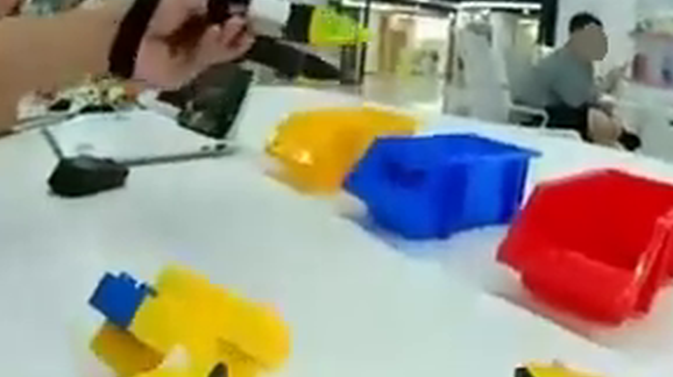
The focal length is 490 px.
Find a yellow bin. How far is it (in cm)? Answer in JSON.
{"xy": [320, 145], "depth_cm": 57.4}
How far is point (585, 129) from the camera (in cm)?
265.0
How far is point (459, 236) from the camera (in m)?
0.459
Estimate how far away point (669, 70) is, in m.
3.337
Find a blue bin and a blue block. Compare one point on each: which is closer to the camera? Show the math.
Blue bin: at (429, 187), depth ≈ 42.9 cm
Blue block: at (117, 296), depth ≈ 19.1 cm
Depths: 19.1 < 42.9
Closer to the camera: blue block
